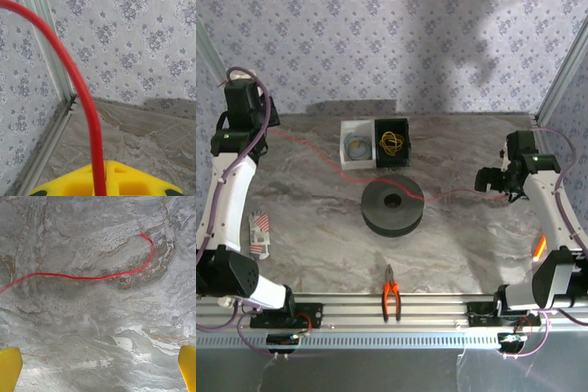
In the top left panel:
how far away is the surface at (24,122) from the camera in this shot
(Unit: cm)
Approximately 46.1 centimeters.
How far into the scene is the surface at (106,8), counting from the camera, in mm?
Approximately 376 millimeters.
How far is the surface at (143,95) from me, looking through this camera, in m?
Approximately 0.530 meters.
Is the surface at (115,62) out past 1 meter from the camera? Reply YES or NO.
NO.
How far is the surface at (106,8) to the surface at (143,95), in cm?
Approximately 25.9 centimeters.
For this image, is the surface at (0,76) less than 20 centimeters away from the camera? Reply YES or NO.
NO.
